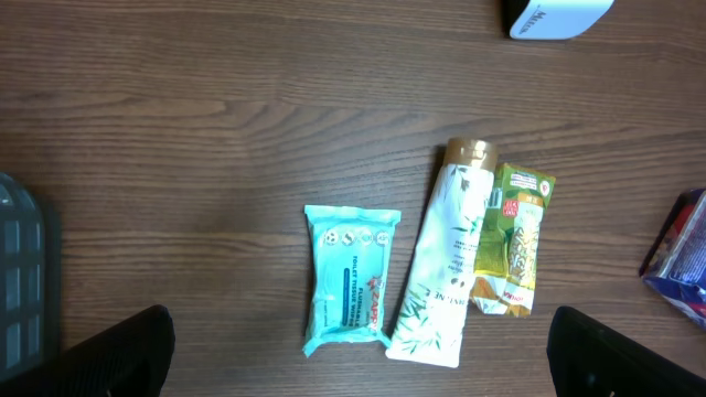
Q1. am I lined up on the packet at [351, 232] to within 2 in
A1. No

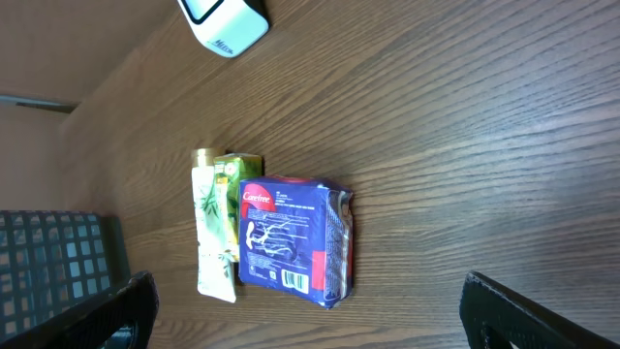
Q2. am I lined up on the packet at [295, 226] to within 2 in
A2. No

